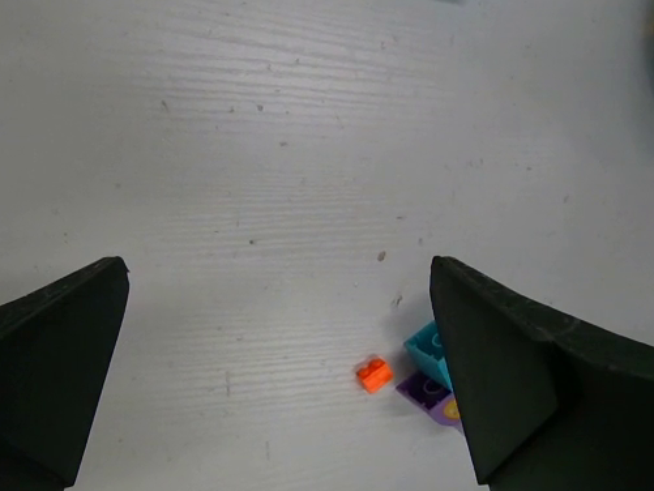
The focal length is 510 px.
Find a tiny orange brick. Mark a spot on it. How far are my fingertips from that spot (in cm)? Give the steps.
Where the fingertips would meet: pixel (274, 268), depth ≈ 14.9 cm
Tiny orange brick: pixel (376, 374), depth ≈ 26.5 cm
Forward = object depth − fingertip depth = 26.5 − 14.9 = 11.6 cm
Right of the fingertips ≈ 4.8 cm
Down from the fingertips ≈ 6.8 cm
Distance = √(forward² + right² + down²) = √(11.6² + 4.8² + 6.8²) = 14.3 cm
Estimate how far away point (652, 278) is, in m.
0.340
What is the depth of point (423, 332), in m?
0.278
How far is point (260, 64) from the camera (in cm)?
23.7
